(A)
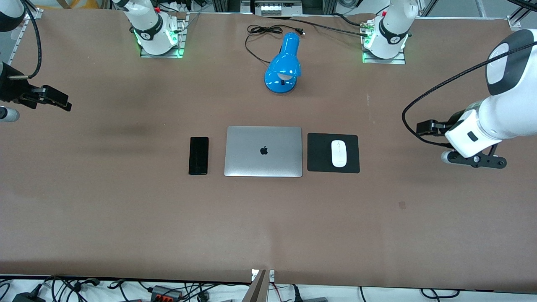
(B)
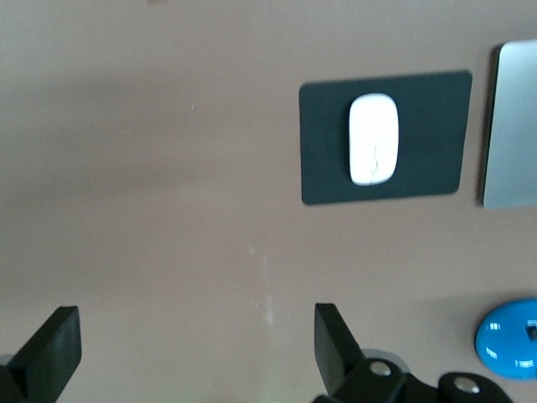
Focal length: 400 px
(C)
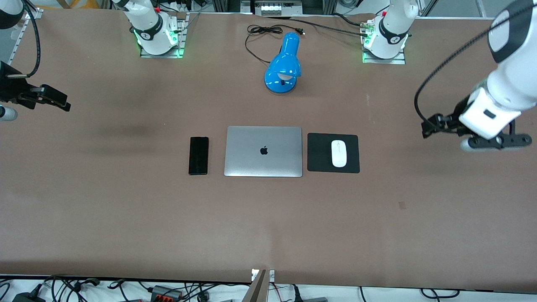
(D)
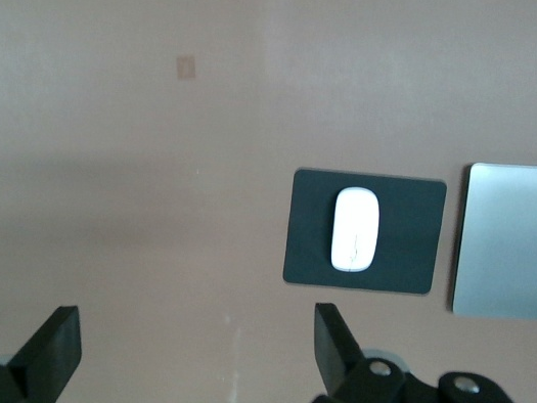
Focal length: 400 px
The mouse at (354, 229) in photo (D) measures 6.1 cm across.
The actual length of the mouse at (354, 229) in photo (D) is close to 11.7 cm.
